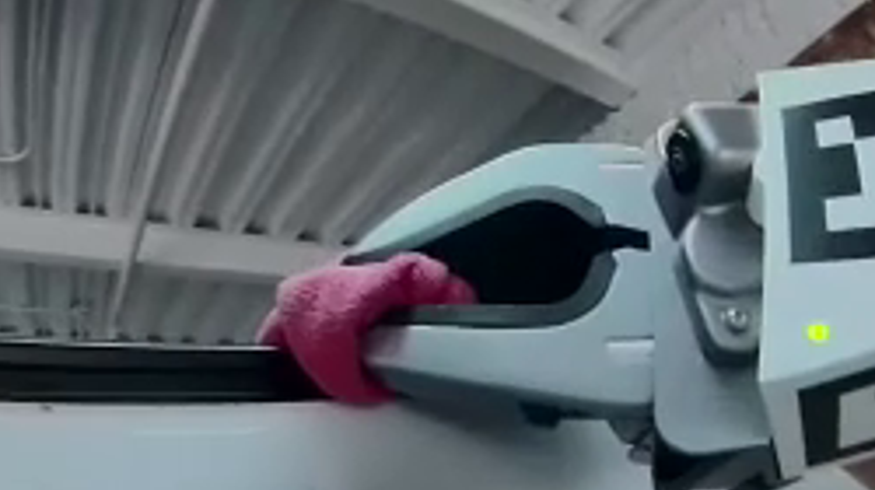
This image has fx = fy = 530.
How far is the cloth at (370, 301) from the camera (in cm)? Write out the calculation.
True size ~ 5.4 cm
Opposite edges: (304, 376), (414, 253)
Size in pixels = sqrt((414 - 304)**2 + (376 - 253)**2) = 165 px
Depth = focal length * true size / size in pixels = 530 * 5.4 / 165 = 17.3 cm
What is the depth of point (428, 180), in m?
2.335
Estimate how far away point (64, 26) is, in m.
1.335
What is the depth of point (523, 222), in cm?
18.6
